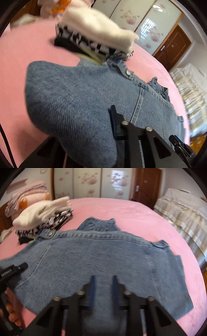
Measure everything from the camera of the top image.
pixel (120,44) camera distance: 0.19 m.
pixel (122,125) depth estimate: 0.07 m.
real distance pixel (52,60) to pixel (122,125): 0.22 m.
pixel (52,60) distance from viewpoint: 0.17 m.
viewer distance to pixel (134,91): 0.19 m.
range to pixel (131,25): 1.36 m.
